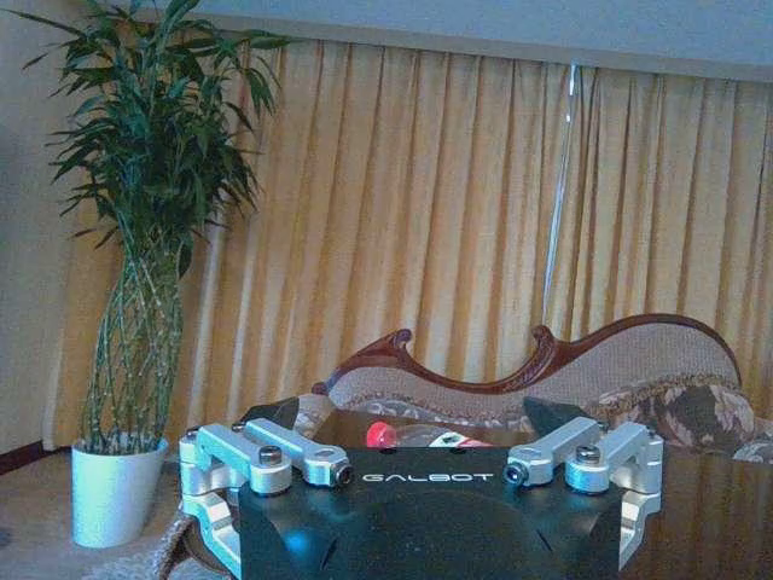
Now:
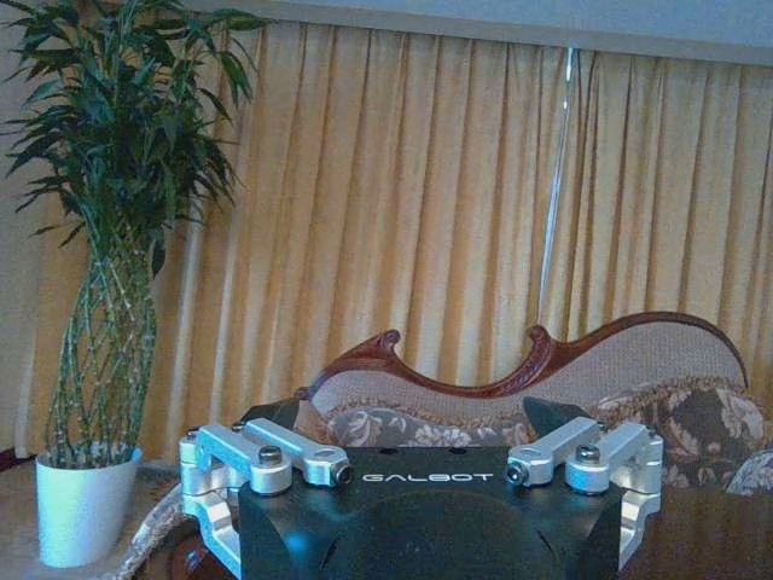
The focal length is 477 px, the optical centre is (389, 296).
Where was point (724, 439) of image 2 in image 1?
[716, 431]
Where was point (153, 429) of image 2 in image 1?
[174, 424]
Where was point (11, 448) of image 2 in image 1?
[39, 441]
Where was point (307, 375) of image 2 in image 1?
[321, 373]
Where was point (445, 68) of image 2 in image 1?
[454, 83]
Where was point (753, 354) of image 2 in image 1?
[749, 355]
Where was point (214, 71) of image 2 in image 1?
[238, 86]
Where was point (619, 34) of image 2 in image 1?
[619, 52]
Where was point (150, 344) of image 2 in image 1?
[177, 341]
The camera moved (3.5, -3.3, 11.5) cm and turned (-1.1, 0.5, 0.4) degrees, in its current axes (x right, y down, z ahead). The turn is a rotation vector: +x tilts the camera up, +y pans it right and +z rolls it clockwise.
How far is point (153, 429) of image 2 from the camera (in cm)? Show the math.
Same point in image 1: (174, 424)
Lens distortion: small
Corrected for the turn = (174, 424) rotated by (1.1, -0.5, -0.4) degrees = (171, 416)
Parallax in x = 171 − 153 = 18 px
Pixels from centre = 171 − 389 = -218 px
Depth = (focal length × move right − pixels from centre × move ahead) ÷ parallax = (477 × 3.5 − (-218) × 11.5) ÷ 18 = (1669.5 − (-2507)) ÷ 18 = 4176.5 ÷ 18 = 232.0 cm
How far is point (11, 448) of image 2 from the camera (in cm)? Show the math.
Same point in image 1: (39, 441)
Lens distortion: small
Corrected for the turn = (39, 441) rotated by (1.1, -0.5, -0.4) degrees = (36, 434)
Parallax in x = 36 − 11 = 25 px
Pixels from centre = 36 − 389 = -353 px
Depth = (focal length × move right − pixels from centre × move ahead) ÷ parallax = (477 × 3.5 − (-353) × 11.5) ÷ 25 = (1669.5 − (-4059.5)) ÷ 25 = 5729 ÷ 25 = 229.2 cm
